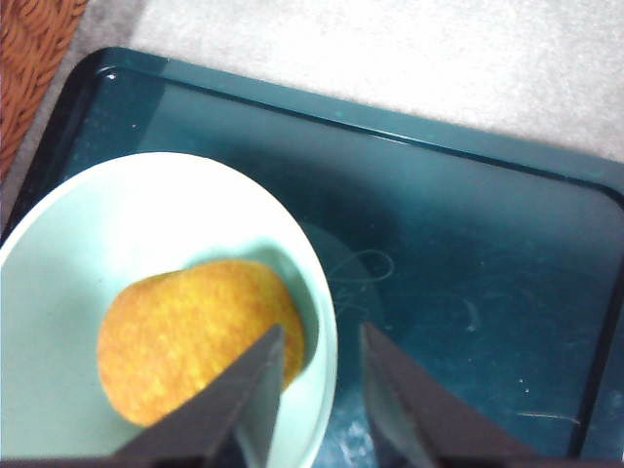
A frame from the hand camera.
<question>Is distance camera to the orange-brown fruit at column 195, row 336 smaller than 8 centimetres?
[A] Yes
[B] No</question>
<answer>[B]</answer>
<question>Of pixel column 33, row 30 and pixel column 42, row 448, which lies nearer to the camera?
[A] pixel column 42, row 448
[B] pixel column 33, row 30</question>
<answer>[A]</answer>
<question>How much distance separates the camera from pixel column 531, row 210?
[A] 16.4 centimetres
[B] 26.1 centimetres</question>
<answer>[A]</answer>
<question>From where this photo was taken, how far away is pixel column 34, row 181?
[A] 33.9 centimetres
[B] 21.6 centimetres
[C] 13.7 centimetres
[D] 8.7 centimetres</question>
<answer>[B]</answer>
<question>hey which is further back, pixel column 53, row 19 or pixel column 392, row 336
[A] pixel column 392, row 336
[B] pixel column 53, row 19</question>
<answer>[B]</answer>
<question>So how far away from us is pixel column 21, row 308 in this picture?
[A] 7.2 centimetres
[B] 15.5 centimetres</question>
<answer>[B]</answer>
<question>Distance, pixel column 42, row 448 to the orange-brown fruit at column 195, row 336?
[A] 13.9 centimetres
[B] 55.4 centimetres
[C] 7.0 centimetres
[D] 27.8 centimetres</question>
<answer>[C]</answer>
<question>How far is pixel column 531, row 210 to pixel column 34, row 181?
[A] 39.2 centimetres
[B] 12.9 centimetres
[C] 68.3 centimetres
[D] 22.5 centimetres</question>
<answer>[D]</answer>
